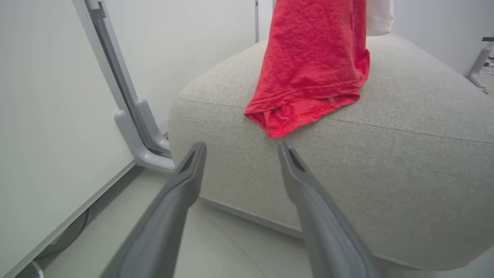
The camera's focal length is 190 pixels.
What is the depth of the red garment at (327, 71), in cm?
26.2
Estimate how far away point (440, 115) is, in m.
0.214
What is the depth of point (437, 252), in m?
0.243
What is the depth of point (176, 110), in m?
0.353
